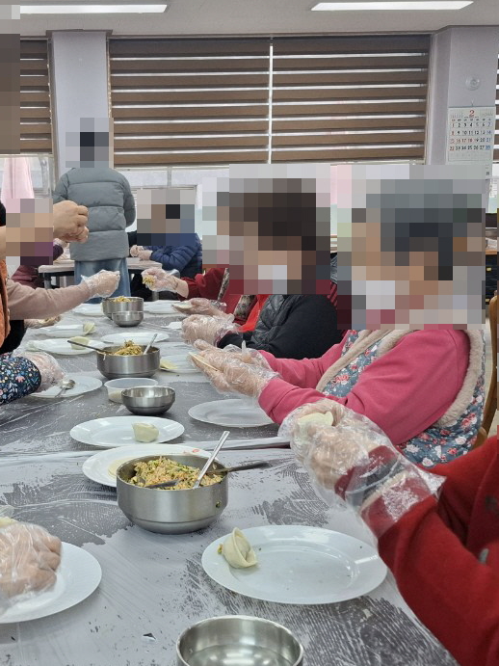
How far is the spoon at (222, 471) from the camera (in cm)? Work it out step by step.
Opposite edges: (157, 489), (269, 463)
Actual size across the line of sight ≈ 17.9 cm
Apparent size = √((269 − 157)² + (489 − 463)²) = 115 px
Focal length ≈ 820 px
Depth = focal length × actual size / apparent size = 820 × 17.9 / 115 = 127.6 cm
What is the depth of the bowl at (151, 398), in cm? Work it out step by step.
Opposite edges: (121, 400), (175, 400)
Actual size across the line of sight ≈ 13.1 cm
Apparent size = 175 − 121 = 54 px
Depth = focal length × actual size / apparent size = 820 × 13.1 / 54 = 198.9 cm
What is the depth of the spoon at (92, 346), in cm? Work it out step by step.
Opposite edges: (67, 340), (112, 352)
Actual size across the line of sight ≈ 13.6 cm
Apparent size = √((112 − 67)² + (352 − 340)²) = 47 px
Depth = focal length × actual size / apparent size = 820 × 13.6 / 47 = 237.3 cm
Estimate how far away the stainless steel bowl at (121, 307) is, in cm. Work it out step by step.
Opposite edges: (102, 307), (143, 308)
Actual size across the line of sight ≈ 18.2 cm
Apparent size = √((143 − 102)² + (308 − 307)²) = 41 px
Depth = focal length × actual size / apparent size = 820 × 18.2 / 41 = 364.0 cm
